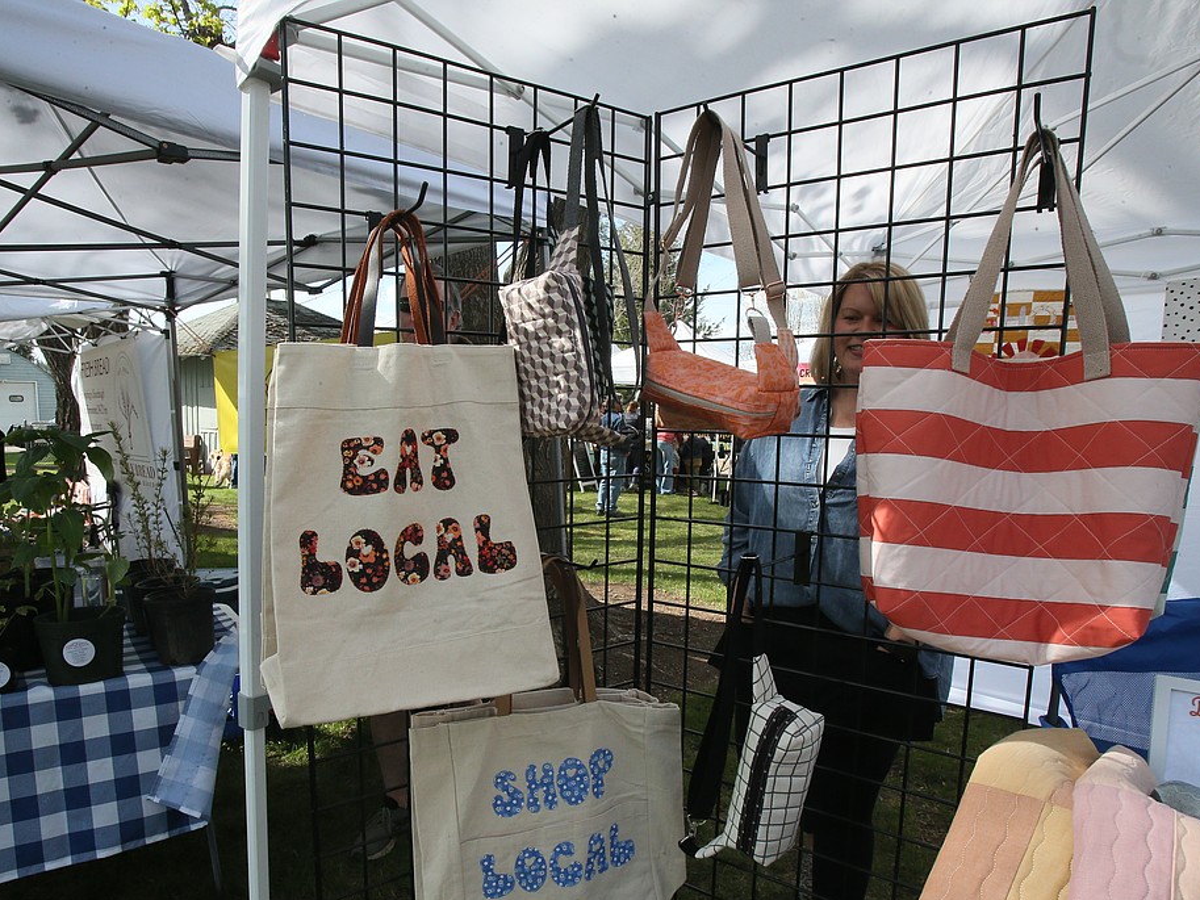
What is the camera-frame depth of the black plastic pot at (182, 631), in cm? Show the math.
Edge pixels: (180, 587), (179, 667)
True span parallel to the image plane ≈ 22.3 cm
Apparent span = √((180 − 179)² + (667 − 587)²) = 80 px
Focal length ≈ 790 px
Depth = focal length × true span ÷ apparent span = 790 × 22.3 ÷ 80 = 220.2 cm
